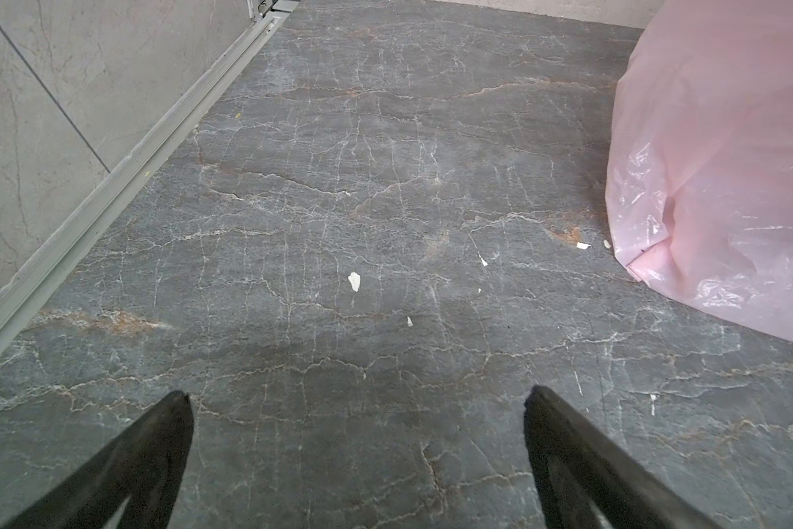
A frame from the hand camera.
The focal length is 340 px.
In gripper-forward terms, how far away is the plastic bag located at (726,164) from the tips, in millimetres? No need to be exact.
Roughly 87mm.
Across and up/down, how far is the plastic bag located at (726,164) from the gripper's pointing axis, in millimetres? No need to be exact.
172mm to the right, then 40mm up.
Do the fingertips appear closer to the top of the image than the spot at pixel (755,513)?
Yes.
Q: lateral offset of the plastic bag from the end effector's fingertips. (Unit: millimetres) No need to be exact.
172mm to the right.
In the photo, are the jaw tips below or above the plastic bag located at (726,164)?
Below.
